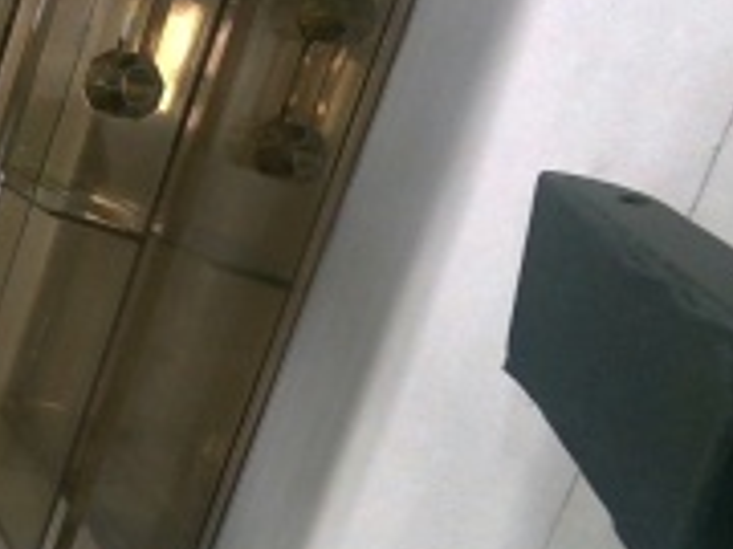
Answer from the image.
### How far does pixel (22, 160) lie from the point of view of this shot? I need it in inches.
5.3 in

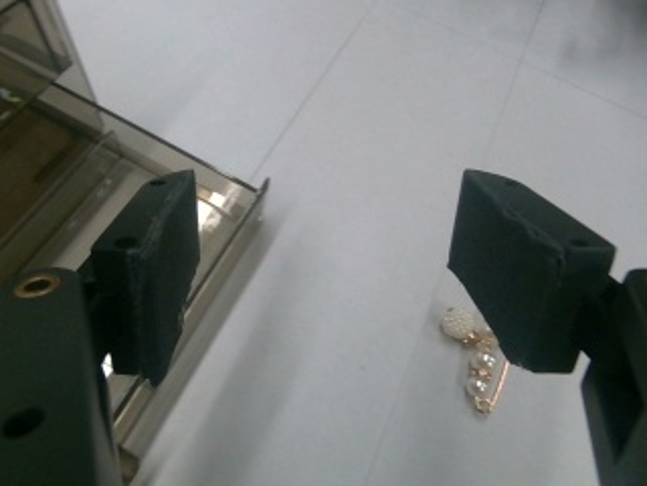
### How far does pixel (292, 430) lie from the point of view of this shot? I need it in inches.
5.9 in

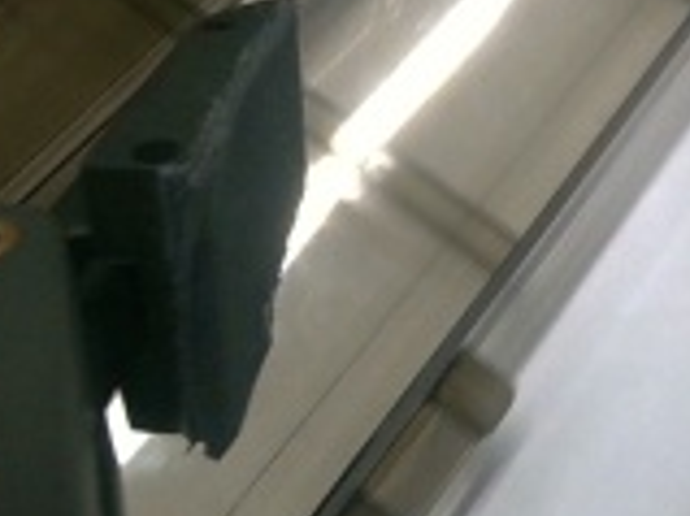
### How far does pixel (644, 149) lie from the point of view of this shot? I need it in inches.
6.7 in

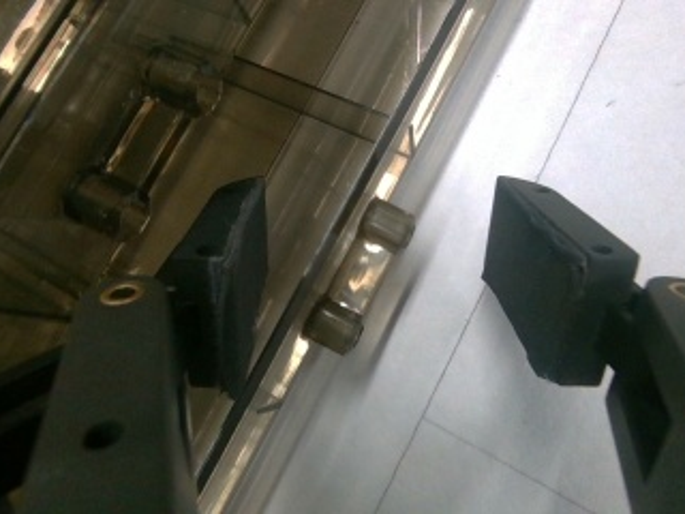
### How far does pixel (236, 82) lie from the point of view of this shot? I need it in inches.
5.5 in

